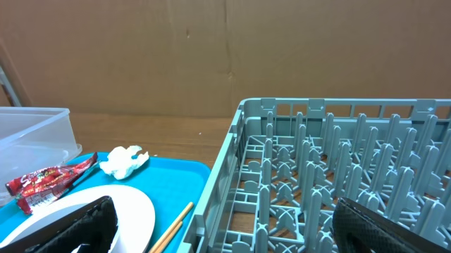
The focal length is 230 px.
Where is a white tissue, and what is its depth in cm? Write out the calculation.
Pixel: (121, 165)
Edge pixels: (110, 174), (138, 146)
Apparent size = √((138 - 110)² + (174 - 146)²) = 40 px
Real size ≈ 6.9 cm
Distance = focal length · real size / apparent size = 230 · 6.9 / 40 = 39.7 cm
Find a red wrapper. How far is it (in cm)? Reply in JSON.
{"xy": [38, 188], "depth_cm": 35.7}
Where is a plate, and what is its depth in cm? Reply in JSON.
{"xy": [134, 206], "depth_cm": 32.7}
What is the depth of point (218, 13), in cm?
53.4
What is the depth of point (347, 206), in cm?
8.5
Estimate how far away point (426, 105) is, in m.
0.404
